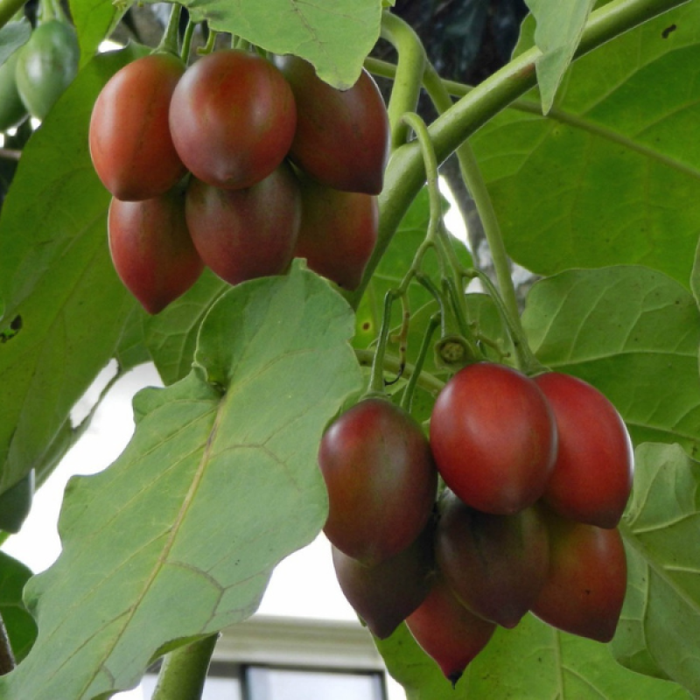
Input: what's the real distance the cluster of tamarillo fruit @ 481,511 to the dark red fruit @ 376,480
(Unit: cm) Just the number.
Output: 5.2
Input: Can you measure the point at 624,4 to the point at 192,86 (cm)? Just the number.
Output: 21.6
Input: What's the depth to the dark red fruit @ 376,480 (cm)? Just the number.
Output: 64.8
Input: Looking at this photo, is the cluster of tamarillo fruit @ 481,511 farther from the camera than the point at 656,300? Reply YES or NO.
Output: NO
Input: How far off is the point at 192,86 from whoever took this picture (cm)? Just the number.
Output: 65.0
